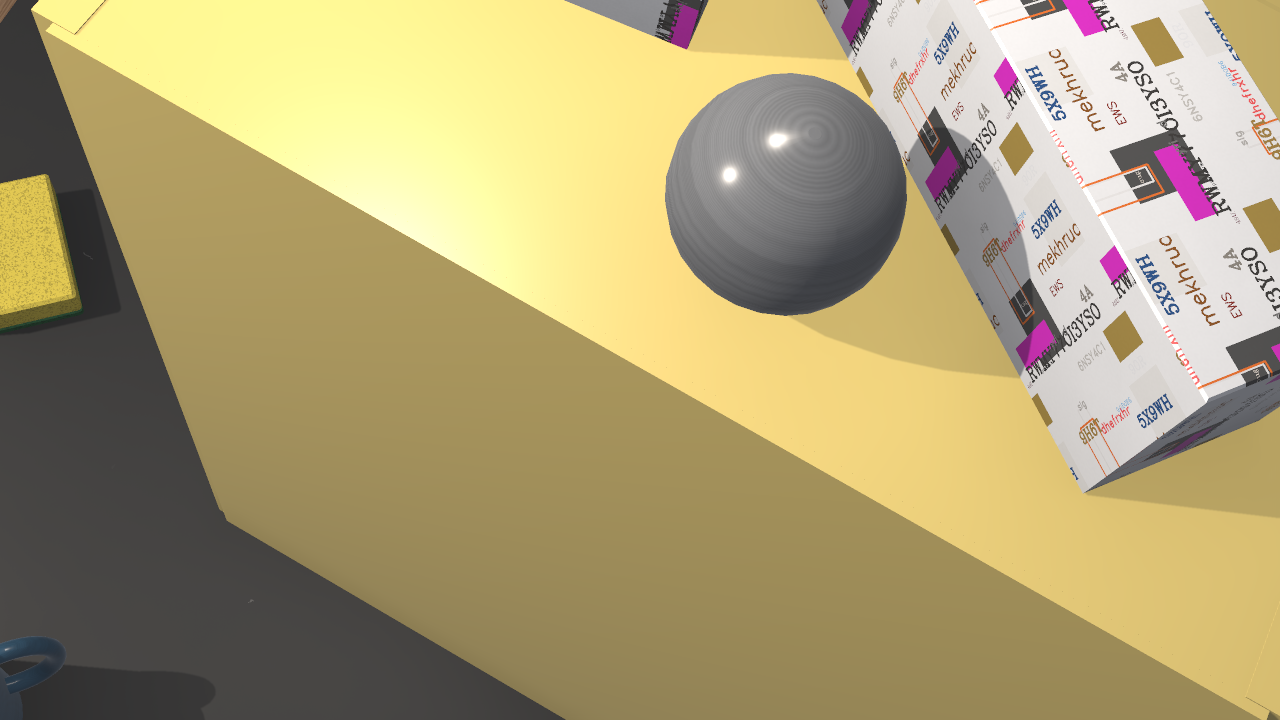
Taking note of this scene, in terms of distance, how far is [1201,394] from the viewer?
37.1cm

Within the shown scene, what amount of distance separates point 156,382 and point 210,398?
260mm

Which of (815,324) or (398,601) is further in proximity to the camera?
(398,601)

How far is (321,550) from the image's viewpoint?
847 millimetres

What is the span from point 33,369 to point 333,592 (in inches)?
9.11

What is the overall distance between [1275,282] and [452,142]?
0.23m

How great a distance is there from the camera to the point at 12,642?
776 mm

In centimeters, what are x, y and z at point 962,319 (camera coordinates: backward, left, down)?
(-45.4, -9.6, -1.2)

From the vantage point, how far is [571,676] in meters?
0.80

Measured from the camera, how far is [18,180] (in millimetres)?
945

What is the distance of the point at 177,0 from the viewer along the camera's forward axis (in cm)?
45.7

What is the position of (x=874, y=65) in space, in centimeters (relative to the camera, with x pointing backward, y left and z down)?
(-46.9, -7.2, -9.1)

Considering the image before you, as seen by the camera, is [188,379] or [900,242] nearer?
[900,242]

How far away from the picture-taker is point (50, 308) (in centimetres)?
92.5

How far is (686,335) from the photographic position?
1.441 ft

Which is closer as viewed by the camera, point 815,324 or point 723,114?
point 723,114

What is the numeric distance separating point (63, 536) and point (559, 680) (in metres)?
0.31

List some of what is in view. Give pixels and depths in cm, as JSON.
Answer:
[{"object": "ball", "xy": [786, 194], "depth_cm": 39.0}]
